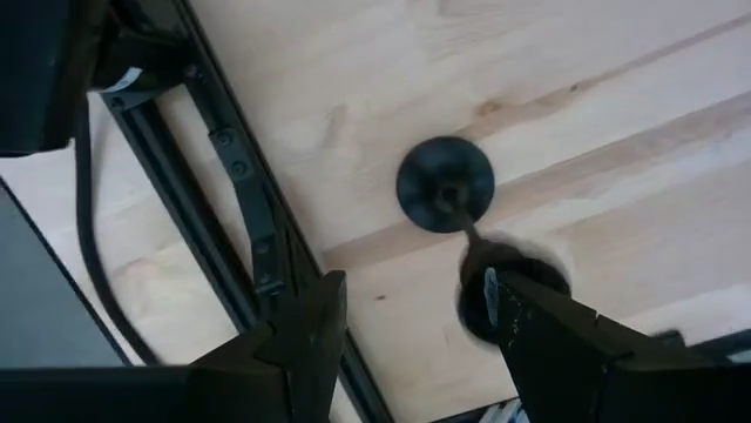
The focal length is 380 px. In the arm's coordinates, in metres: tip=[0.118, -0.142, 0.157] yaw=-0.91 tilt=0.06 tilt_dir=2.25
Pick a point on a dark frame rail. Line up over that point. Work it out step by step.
Dark frame rail: pixel (241, 201)
Where the gripper would land: (407, 160)
Offset right in the picture ≈ -0.116 m
Offset up in the picture ≈ -0.027 m
Picture right, in the arm's axes = (cos(yaw), sin(yaw)) = (cos(-0.91), sin(-0.91)) = (0.614, -0.790)
Picture up, in the arm's axes = (-sin(yaw), cos(yaw)) = (0.790, 0.614)
Move = offset right × picture right + offset up × picture up = -0.116 × (0.614, -0.790) + (-0.027) × (0.790, 0.614) = (-0.093, 0.075) m
New position = tip + move = (0.118, -0.142) + (-0.093, 0.075) = (0.025, -0.067) m
Distance to move = √((-0.093)² + 0.075²) = 0.119 m
Lined up already (within 0.02 m)? 0.119 ≥ 0.02, so no
